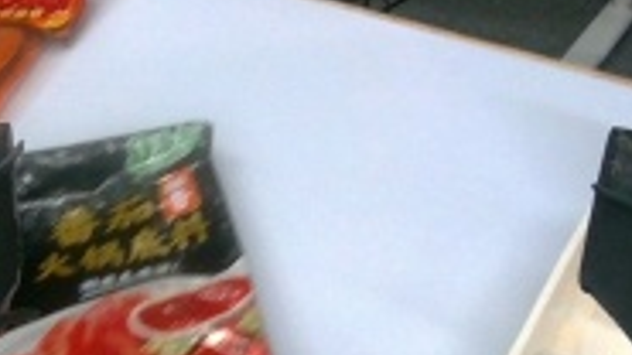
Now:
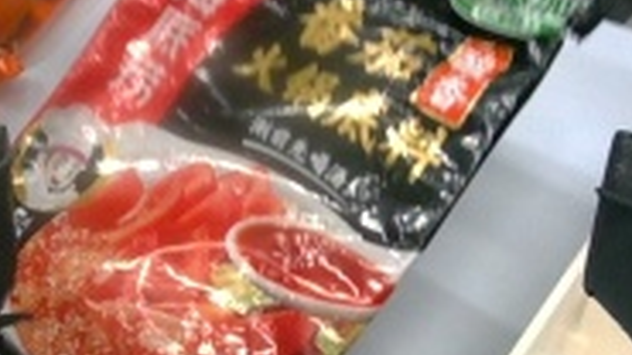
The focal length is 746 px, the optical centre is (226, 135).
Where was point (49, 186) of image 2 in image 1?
out of view
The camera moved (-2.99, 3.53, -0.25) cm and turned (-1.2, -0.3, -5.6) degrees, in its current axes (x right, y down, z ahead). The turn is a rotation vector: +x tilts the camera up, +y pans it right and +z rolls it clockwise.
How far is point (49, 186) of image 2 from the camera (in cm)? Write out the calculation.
In image 1: out of view, so can't triangulate
Depth ≈ 25.0 cm
